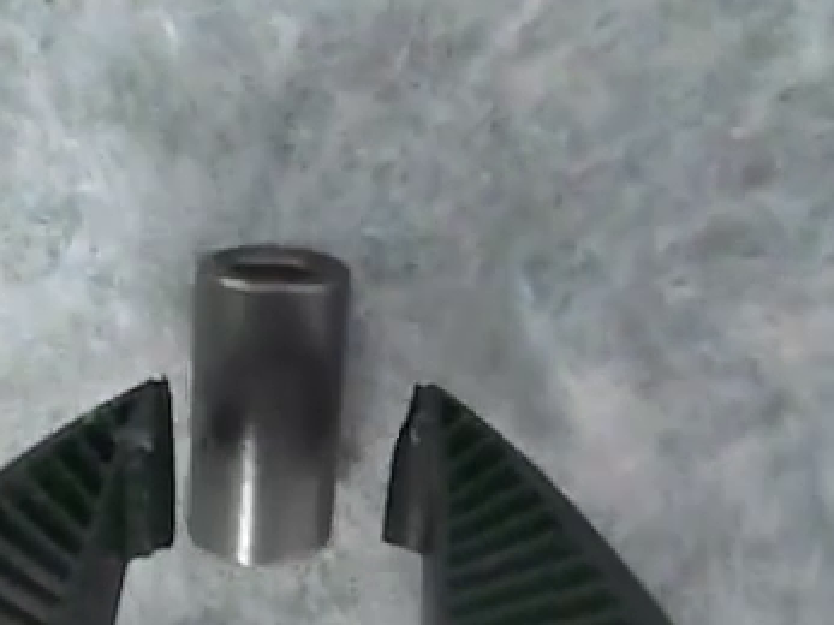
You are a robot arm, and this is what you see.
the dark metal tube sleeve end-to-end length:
0.04 m
